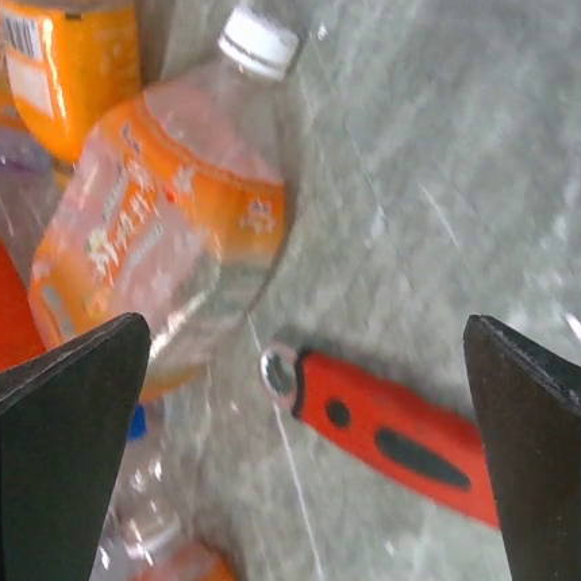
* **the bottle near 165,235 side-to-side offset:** 6.7 centimeters left
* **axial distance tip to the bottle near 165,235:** 9.0 centimeters
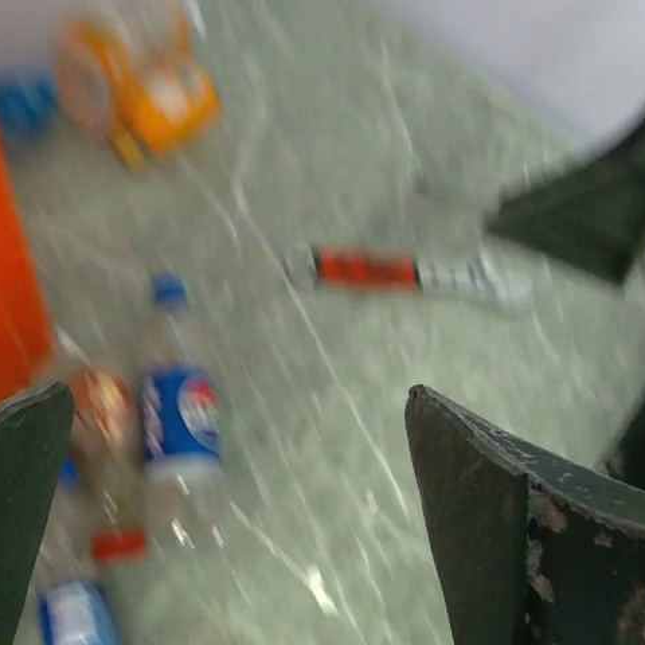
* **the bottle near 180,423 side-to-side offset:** 5.6 centimeters left
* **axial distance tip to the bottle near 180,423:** 14.0 centimeters
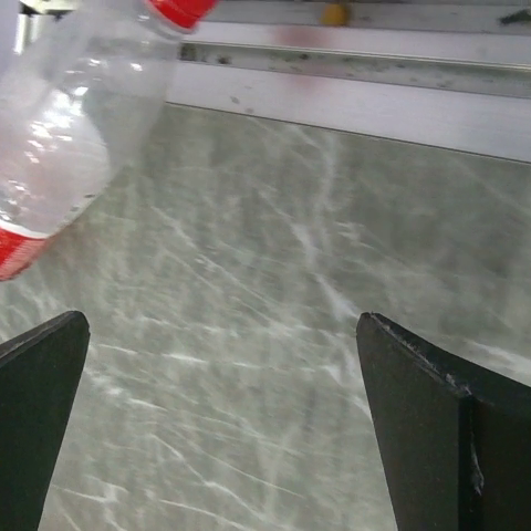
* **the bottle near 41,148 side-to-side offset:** 8.1 centimeters left
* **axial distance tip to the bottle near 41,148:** 8.8 centimeters
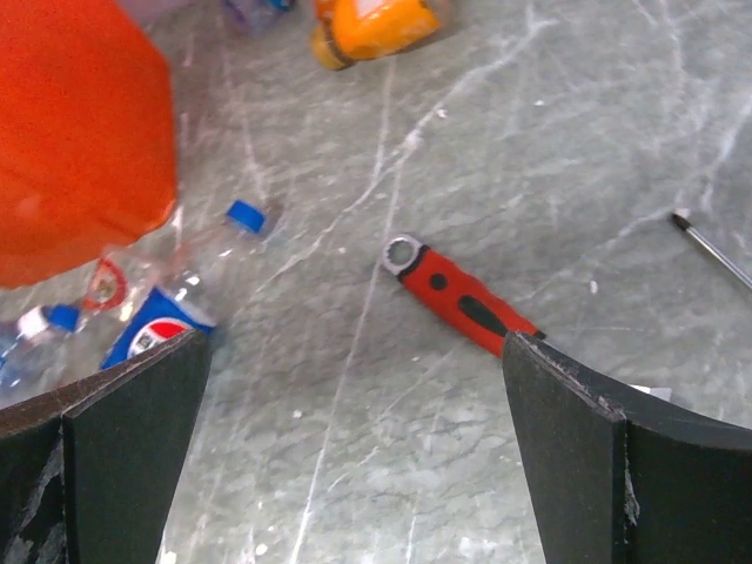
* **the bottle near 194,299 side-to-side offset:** 13.5 centimeters left
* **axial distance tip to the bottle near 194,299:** 16.1 centimeters
